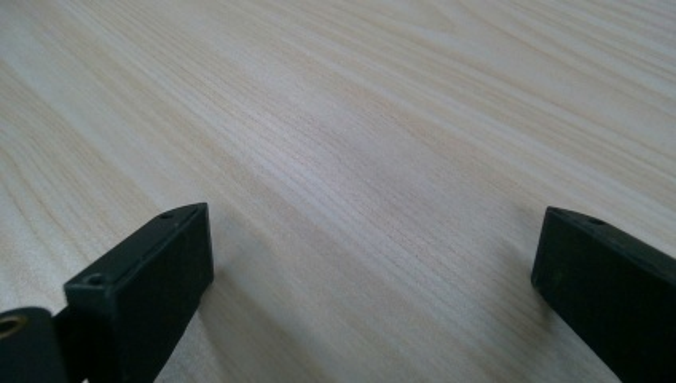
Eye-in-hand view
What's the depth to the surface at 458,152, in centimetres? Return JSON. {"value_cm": 11.8}
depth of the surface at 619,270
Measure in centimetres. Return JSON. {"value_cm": 6.1}
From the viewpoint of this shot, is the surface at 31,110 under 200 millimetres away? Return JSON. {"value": true}
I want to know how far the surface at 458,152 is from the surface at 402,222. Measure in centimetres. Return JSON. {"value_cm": 3.3}
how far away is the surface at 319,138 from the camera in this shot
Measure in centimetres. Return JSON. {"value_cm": 12.1}
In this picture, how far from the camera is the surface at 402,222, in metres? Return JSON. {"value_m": 0.106}
